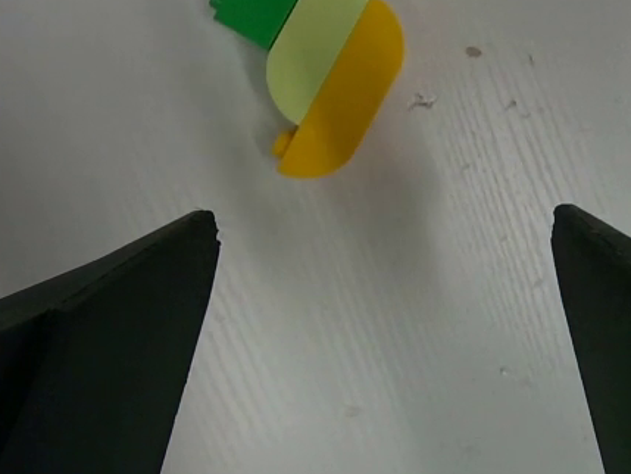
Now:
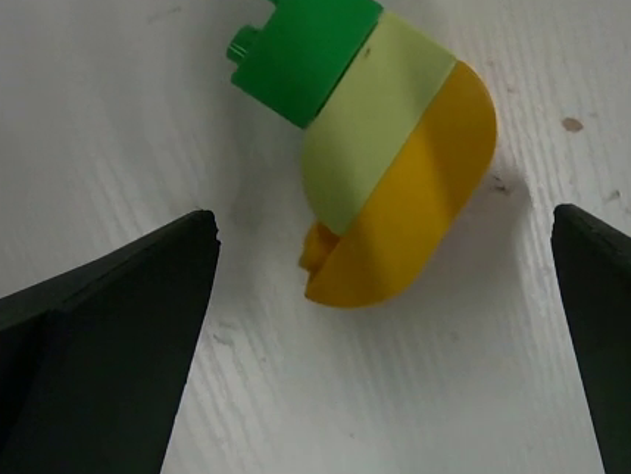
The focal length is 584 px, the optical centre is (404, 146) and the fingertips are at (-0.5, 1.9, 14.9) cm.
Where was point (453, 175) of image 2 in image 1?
[374, 75]
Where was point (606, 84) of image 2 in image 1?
[497, 20]
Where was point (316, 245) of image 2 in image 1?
[281, 137]
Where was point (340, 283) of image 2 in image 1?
[301, 159]
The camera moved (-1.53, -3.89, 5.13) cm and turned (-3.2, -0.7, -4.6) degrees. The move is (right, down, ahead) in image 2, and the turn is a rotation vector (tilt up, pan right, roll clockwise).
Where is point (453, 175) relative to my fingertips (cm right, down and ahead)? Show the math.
Same point in image 1: (374, 75)
Lens distortion: small
With the camera's turn undone = (374, 75) rotated by (3.2, 0.7, 4.6) degrees = (388, 40)
Parallax in y = 40 - 175 = -135 px
Pixels from centre = 40 - 146 = -106 px
Depth = (focal length · move down - pixels from centre · move ahead) / parallax = (584 · (-3.89) - (-106) · 5.13) / (-135) = (-2271.76 - (-543.78)) / (-135) = -1727.98 / (-135) = 12.8 cm
Right of the camera = (x - centre x) · depth / focal length = (453 - 404) · 12.8 / 584 = 1.1 cm
Down from the camera = (y - centre y) · depth / focal length = (175 - 146) · 12.8 / 584 = 0.6 cm
Offset = (right, down, depth) - fingertips = (1.1, 0.6, 12.8) - (-0.5, 1.9, 14.9) = (1.6, -1.3, -2.1) cm
Between the fingers? no
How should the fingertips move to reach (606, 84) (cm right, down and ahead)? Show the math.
Same point in image 1: (497, 20)
Lens distortion: small
With the camera's turn undone = (497, 20) rotated by (3.2, 0.7, 4.6) degrees = (517, -7)
Parallax in y = -7 - 84 = -91 px
Pixels from centre = -7 - 146 = -153 px
Depth = (focal length · move down - pixels from centre · move ahead) / parallax = (584 · (-3.89) - (-153) · 5.13) / (-91) = (-2271.76 - (-784.89)) / (-91) = -1486.87 / (-91) = 16.3 cm
Right of the camera = (x - centre x) · depth / focal length = (606 - 404) · 16.3 / 584 = 5.6 cm
Down from the camera = (y - centre y) · depth / focal length = (84 - 146) · 16.3 / 584 = -1.7 cm
Offset = (right, down, depth) - fingertips = (5.6, -1.7, 16.3) - (-0.5, 1.9, 14.9) = (6.1, -3.6, 1.4) cm
Between the fingers? no
